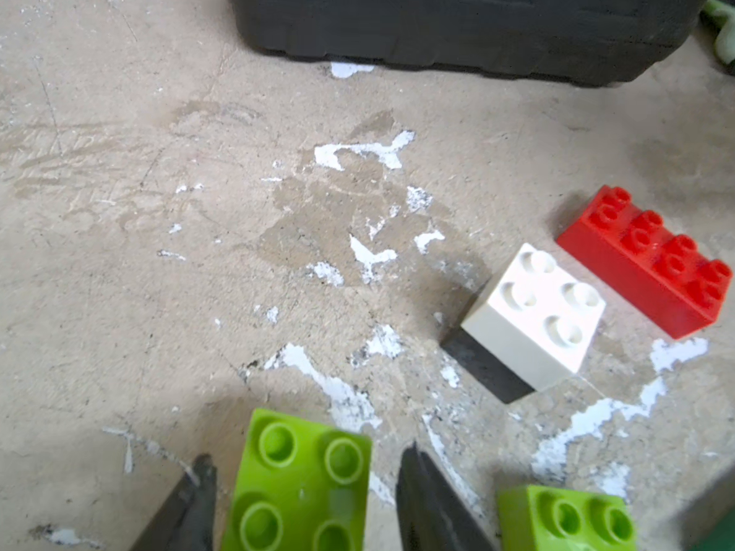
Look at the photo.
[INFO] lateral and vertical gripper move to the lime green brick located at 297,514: 4 millimetres to the left; 4 millimetres down
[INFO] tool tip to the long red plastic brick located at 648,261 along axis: 97 millimetres
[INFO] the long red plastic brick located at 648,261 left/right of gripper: right
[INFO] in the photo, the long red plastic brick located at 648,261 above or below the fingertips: above
